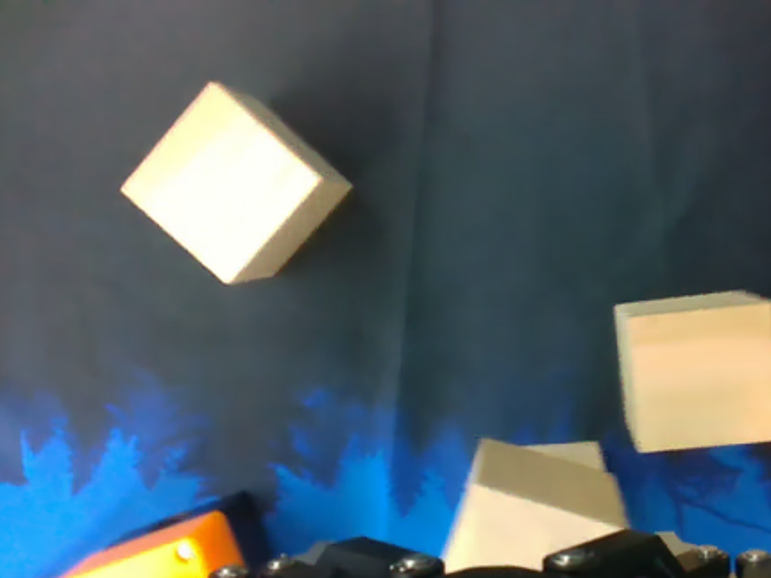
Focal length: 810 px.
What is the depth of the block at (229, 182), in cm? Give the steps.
Physical span: about 7.5 cm
Endpoints: (170, 129), (299, 244)
Apparent span = sqrt((299 - 170)^2 + (244 - 129)^2) = 173 px
Distance from the camera = focal length * physical span / apparent span = 810 * 7.5 / 173 = 35.1 cm
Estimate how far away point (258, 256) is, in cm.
34.8
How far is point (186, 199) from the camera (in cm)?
34.0
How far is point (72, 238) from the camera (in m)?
0.403
